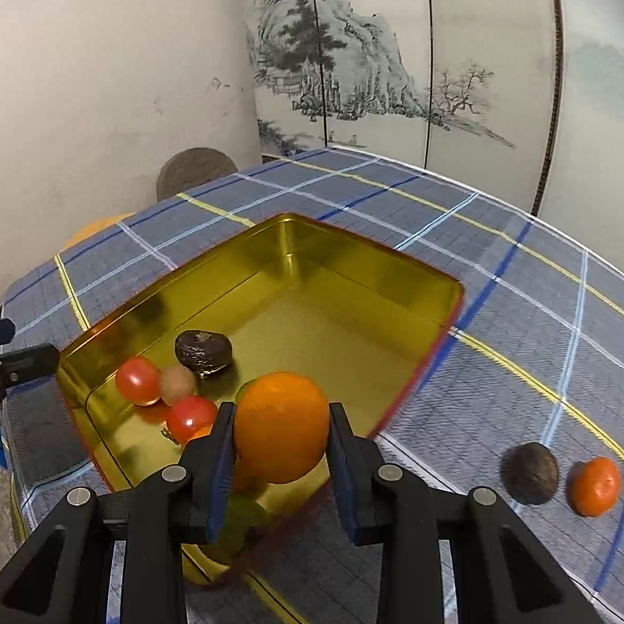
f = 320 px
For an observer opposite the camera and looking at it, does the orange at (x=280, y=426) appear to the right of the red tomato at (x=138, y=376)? no
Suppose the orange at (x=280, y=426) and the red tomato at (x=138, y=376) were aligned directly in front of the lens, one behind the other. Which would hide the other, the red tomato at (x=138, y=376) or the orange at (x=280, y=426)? the orange
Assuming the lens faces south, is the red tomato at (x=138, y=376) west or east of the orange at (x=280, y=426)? east
